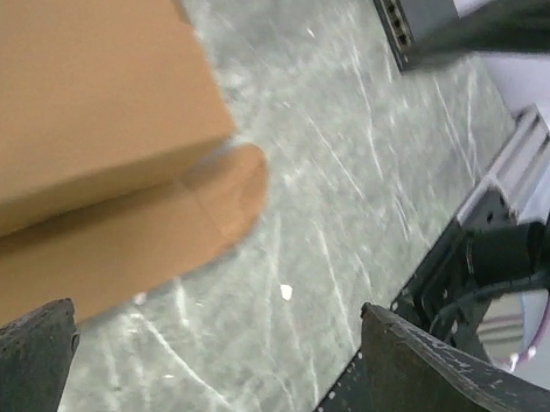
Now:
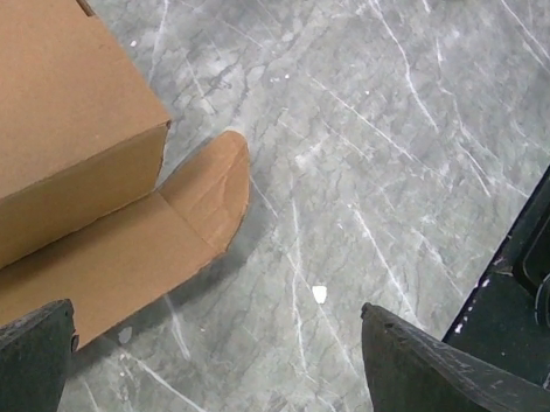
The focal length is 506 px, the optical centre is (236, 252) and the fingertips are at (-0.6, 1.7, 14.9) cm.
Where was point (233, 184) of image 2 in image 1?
[250, 190]
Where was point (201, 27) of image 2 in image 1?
[229, 41]
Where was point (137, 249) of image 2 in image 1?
[162, 226]
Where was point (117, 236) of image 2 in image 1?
[144, 211]
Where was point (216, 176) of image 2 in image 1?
[236, 180]
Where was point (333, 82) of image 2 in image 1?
[318, 119]
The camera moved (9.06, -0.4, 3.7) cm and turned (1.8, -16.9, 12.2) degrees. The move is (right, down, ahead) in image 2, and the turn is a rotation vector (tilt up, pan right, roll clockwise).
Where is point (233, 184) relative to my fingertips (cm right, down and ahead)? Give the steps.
Match in image 1: (250, 190)
Lens distortion: small
With the camera's turn undone = (250, 190) rotated by (-1.8, 16.9, -12.2) degrees = (391, 185)
Parallax in x = 391 − 233 = 158 px
Pixels from centre = 391 − 236 = 155 px
Depth = (focal length × move right − pixels from centre × move ahead) / parallax = (506 × 9.06 − 155 × 3.7) / 158 = (4584.36 − 573.5) / 158 = 4010.86 / 158 = 25.4 cm
Right of the camera = (x − centre x) × depth / focal length = (233 − 236) × 25.4 / 506 = -0.2 cm
Down from the camera = (y − centre y) × depth / focal length = (184 − 252) × 25.4 / 506 = -3.4 cm
Offset = (right, down, depth) − fingertips = (-0.2, -3.4, 25.4) − (-0.6, 1.7, 14.9) = (0.4, -5.1, 10.5) cm
Between the fingers? no
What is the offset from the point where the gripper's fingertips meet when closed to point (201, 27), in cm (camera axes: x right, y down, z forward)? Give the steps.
Match in image 1: (229, 41)
Lens distortion: small
With the camera's turn undone = (229, 41) rotated by (-1.8, 16.9, -12.2) degrees = (335, 44)
Parallax in x = 335 − 201 = 134 px
Pixels from centre = 335 − 236 = 99 px
Depth = (focal length × move right − pixels from centre × move ahead) / parallax = (506 × 9.06 − 99 × 3.7) / 134 = (4584.36 − 366.3) / 134 = 4218.06 / 134 = 31.5 cm
Right of the camera = (x − centre x) × depth / focal length = (201 − 236) × 31.5 / 506 = -2.2 cm
Down from the camera = (y − centre y) × depth / focal length = (27 − 252) × 31.5 / 506 = -14.0 cm
Offset = (right, down, depth) − fingertips = (-2.2, -14.0, 31.5) − (-0.6, 1.7, 14.9) = (-1.6, -15.7, 16.6) cm
Between the fingers? no
